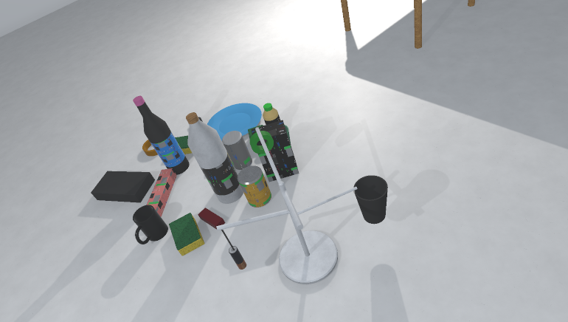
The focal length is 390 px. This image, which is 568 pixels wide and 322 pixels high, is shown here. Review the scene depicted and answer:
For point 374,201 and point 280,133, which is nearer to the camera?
point 374,201

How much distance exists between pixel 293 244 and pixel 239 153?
374 mm

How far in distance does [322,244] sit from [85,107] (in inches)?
58.86

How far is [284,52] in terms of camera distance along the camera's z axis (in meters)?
1.81

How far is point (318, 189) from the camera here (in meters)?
1.15

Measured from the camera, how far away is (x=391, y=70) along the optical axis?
1492 mm

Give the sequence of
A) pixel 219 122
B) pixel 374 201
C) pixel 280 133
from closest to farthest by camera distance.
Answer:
1. pixel 374 201
2. pixel 280 133
3. pixel 219 122

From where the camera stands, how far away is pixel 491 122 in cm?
116.8

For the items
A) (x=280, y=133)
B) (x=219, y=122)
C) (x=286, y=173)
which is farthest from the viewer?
(x=219, y=122)

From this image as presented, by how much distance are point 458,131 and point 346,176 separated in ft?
1.21

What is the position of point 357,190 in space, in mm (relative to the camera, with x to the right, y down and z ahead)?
(173, 69, 912)

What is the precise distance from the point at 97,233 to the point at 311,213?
69.9 centimetres

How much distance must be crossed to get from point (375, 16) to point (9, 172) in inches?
69.66

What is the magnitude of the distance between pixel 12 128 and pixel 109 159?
0.80 m

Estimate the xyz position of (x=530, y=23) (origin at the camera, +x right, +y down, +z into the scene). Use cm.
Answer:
(94.6, -52.9, 148.9)

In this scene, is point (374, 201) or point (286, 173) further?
point (286, 173)

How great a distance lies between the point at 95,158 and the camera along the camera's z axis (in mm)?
1562

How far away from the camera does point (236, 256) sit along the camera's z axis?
888 millimetres

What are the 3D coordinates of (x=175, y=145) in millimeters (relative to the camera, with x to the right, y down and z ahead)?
(-363, -51, 1305)

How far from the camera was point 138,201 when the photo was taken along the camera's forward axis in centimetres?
130.0

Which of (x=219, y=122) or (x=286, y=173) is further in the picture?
(x=219, y=122)

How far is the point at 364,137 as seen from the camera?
125.9 centimetres

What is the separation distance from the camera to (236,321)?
0.91 m
